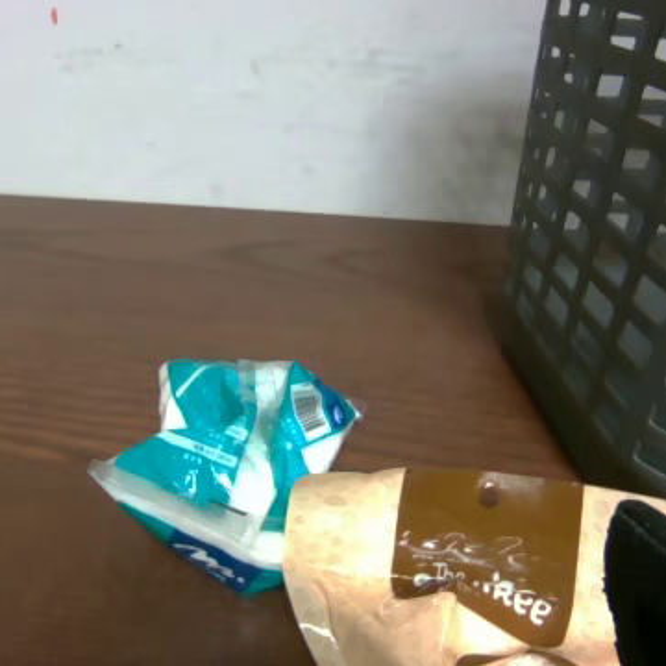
If a horizontal line sweeps up the photo from its bottom edge, which would it touch first, the snack packet at 258,422 or the brown packet at 443,567? Answer: The brown packet.
Which side of the brown packet at 443,567, right or left from the camera's view, is farther from the snack packet at 258,422 for a hand to reach in? Answer: Right.
To swap the snack packet at 258,422 and the brown packet at 443,567, which way should someone at the camera slide the brown packet at 443,567, left or right? Answer: Left.
